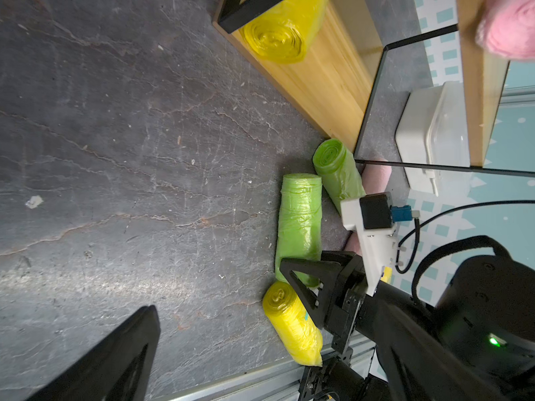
[INFO] the green roll at 299,212 L-R distance from jaws: 0.042 metres to the right
[INFO] the pink roll at 527,29 L-R distance from jaws: 0.139 metres to the right
[INFO] the yellow roll at 284,309 L-R distance from jaws: 0.025 metres to the right
[INFO] forward gap from the fingertips along the gripper's axis to the green roll at 299,212: 0.162 metres
[INFO] the yellow roll at 284,309 forward offset from the jaw tips along the gripper's axis: 0.121 metres
[INFO] fingers to the pink roll at 527,29 forward along the gripper's pointing direction: 0.079 metres
